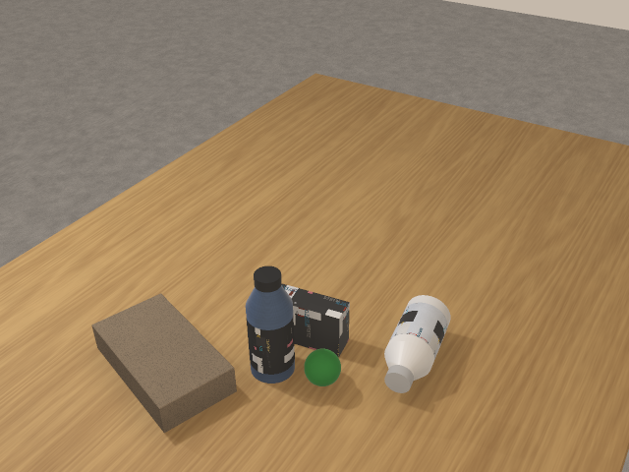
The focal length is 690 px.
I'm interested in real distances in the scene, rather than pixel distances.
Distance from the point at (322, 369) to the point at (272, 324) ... 8.0 centimetres
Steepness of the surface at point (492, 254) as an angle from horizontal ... 0°
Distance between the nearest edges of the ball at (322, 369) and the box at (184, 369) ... 7.9 centimetres
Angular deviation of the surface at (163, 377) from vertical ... 90°
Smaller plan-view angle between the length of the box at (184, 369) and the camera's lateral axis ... 51°
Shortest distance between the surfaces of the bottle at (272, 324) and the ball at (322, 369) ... 1.5 centimetres
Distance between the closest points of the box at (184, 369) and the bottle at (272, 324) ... 2.9 centimetres
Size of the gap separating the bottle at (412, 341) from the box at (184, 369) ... 16.7 centimetres
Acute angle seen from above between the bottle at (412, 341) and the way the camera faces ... 24°
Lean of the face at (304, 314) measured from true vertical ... 1°
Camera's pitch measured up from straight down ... 55°
